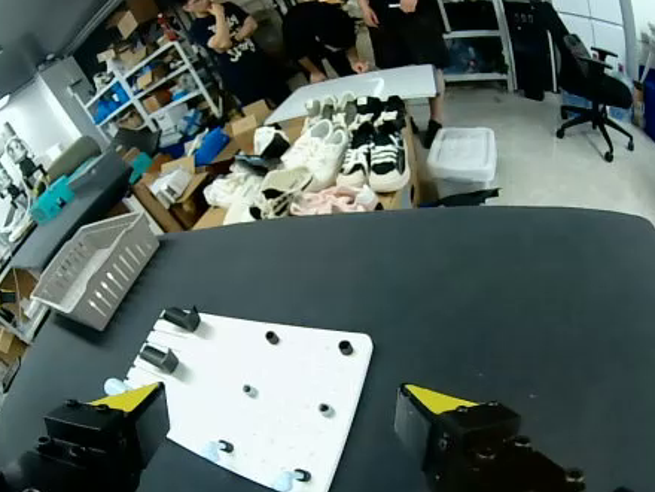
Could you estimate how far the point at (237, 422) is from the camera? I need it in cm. 25.2 cm
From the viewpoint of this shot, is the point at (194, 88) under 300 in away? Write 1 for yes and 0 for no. 1
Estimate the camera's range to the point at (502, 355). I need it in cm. 23.3 cm
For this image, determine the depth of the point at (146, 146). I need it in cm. 330.0 cm
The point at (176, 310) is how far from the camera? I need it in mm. 355 mm
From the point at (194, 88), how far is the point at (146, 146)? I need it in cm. 94.4 cm
